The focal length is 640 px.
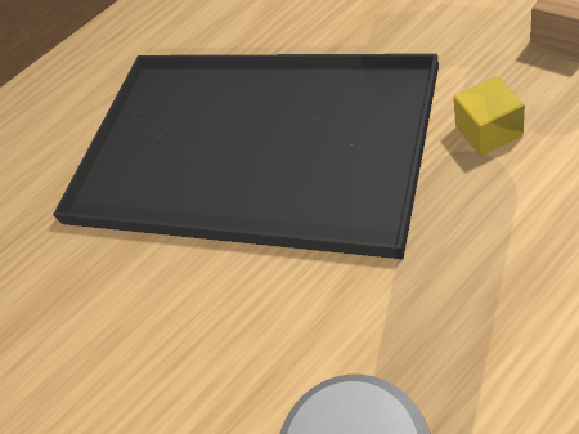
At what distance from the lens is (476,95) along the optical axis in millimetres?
412

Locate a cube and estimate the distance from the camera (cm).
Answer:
(570, 17), 42.0 cm

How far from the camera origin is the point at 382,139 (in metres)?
0.450

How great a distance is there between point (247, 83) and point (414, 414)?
359 millimetres

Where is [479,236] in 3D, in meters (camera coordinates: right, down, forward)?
(0.117, 0.012, 0.393)

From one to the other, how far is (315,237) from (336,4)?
9.69 inches

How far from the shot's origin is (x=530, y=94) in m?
0.442

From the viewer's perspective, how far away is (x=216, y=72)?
535 millimetres

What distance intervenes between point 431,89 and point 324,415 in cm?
29.6

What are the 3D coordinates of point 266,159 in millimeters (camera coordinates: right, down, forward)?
(-16, -43, 468)

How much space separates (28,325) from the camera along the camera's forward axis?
44.4 centimetres

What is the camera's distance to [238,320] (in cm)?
40.4

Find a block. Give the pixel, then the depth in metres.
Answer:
(489, 115), 0.401 metres

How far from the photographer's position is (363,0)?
54.4 cm

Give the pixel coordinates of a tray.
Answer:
(261, 151)

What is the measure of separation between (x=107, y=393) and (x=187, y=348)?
0.182ft

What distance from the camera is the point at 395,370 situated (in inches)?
14.20
